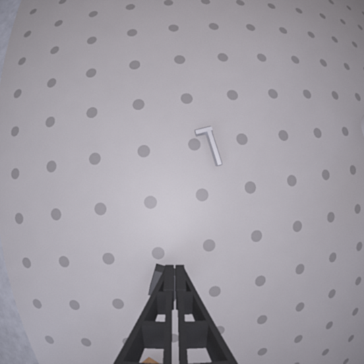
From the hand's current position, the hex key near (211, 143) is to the right.
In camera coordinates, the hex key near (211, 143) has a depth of 21.1 cm.
